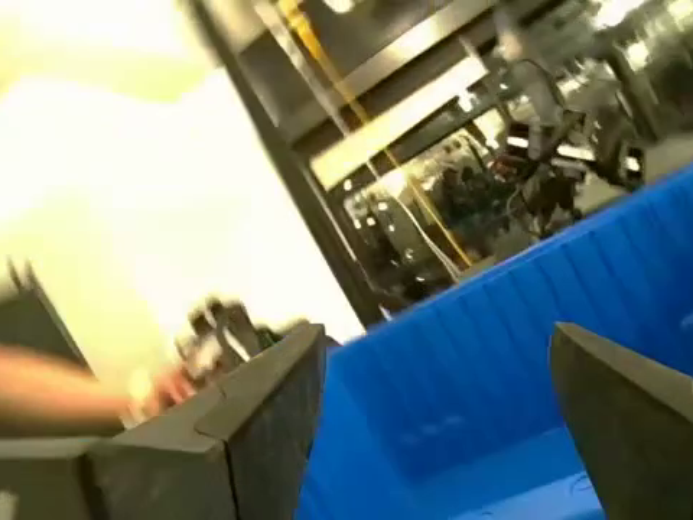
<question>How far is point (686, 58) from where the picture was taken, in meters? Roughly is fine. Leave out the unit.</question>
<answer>3.3</answer>
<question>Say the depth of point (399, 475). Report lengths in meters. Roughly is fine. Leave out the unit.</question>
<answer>0.6</answer>
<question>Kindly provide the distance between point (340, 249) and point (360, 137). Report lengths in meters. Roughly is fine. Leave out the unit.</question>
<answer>3.6</answer>
